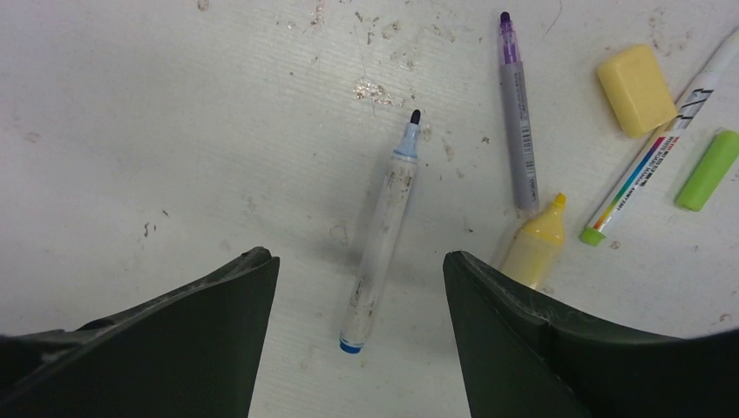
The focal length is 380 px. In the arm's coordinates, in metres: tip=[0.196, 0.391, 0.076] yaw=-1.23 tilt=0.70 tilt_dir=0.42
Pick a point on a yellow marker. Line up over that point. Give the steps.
Yellow marker: at (537, 244)
Spot straight below the gripper: (367, 223)
Gap right in the image ≈ 0.090 m
Gap up in the image ≈ -0.009 m
Image right, in the arm's axes = (cos(yaw), sin(yaw)) = (cos(-1.23), sin(-1.23)) = (0.334, -0.942)
Image up, in the arm's axes = (-sin(yaw), cos(yaw)) = (0.942, 0.334)
Move = gap right · image right + gap up · image up = 0.090 · (0.334, -0.942) + (-0.009) · (0.942, 0.334) = (0.022, -0.088) m
New position = tip + move = (0.196, 0.391) + (0.022, -0.088) = (0.218, 0.303) m
Distance to move = √(0.022² + (-0.088)²) = 0.091 m
Lined up before the move (within 0.02 m)? 0.091 ≥ 0.02, so no
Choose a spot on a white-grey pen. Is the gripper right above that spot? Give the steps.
White-grey pen: at (511, 65)
Spot straight below the gripper: (367, 223)
Gap right in the image ≈ 0.071 m
Gap up in the image ≈ 0.082 m
Image right, in the arm's axes = (cos(yaw), sin(yaw)) = (cos(-1.23), sin(-1.23)) = (0.334, -0.942)
Image up, in the arm's axes = (-sin(yaw), cos(yaw)) = (0.942, 0.334)
Move = gap right · image right + gap up · image up = 0.071 · (0.334, -0.942) + 0.082 · (0.942, 0.334) = (0.101, -0.039) m
New position = tip + move = (0.196, 0.391) + (0.101, -0.039) = (0.297, 0.352) m
Distance to move = √(0.101² + (-0.039)²) = 0.108 m
Lined up (within 0.02 m)? 0.108 ≥ 0.02, so no
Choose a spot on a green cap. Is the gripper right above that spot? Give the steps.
Green cap: at (722, 152)
Spot straight below the gripper: (367, 223)
Gap right in the image ≈ 0.181 m
Gap up in the image ≈ 0.040 m
Image right, in the arm's axes = (cos(yaw), sin(yaw)) = (cos(-1.23), sin(-1.23)) = (0.334, -0.942)
Image up, in the arm's axes = (-sin(yaw), cos(yaw)) = (0.942, 0.334)
Move = gap right · image right + gap up · image up = 0.181 · (0.334, -0.942) + 0.040 · (0.942, 0.334) = (0.098, -0.157) m
New position = tip + move = (0.196, 0.391) + (0.098, -0.157) = (0.294, 0.234) m
Distance to move = √(0.098² + (-0.157)²) = 0.185 m
Lined up (within 0.02 m)? 0.185 ≥ 0.02, so no
